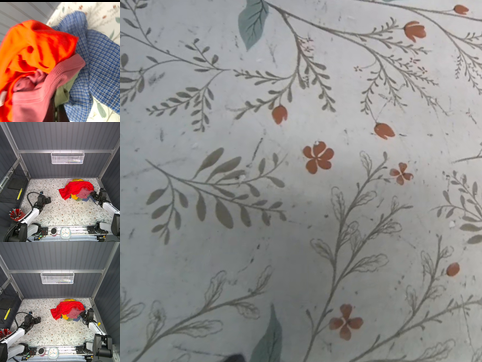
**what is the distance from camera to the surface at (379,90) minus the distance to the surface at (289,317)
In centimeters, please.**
3.6 centimeters

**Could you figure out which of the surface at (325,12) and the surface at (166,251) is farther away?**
The surface at (325,12)

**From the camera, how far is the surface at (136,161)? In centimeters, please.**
21.2 centimeters

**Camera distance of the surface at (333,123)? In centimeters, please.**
21.2 centimeters

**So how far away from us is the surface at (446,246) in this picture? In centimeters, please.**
18.5 centimeters

